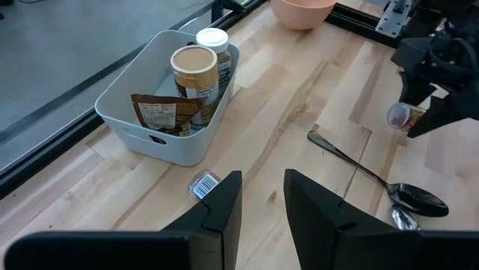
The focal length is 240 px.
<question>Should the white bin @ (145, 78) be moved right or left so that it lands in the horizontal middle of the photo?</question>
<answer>Right.</answer>
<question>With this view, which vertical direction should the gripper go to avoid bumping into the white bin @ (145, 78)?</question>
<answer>Down.</answer>
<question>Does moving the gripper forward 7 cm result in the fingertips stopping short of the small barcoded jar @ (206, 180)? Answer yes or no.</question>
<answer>Yes.</answer>
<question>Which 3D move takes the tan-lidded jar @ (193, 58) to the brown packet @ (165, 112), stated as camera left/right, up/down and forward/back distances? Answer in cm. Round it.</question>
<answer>3 cm left, then 7 cm down, then 2 cm back.</answer>
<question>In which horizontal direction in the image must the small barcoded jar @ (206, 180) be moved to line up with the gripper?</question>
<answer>Right.</answer>
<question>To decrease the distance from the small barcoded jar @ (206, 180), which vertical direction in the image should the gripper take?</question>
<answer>Down.</answer>
